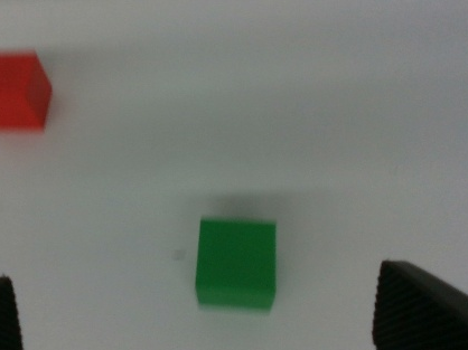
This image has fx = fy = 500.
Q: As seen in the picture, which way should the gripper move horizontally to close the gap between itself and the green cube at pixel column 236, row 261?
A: Right.
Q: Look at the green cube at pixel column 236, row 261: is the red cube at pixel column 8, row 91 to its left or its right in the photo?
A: Left.
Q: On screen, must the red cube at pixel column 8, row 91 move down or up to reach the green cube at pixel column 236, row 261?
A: Down.
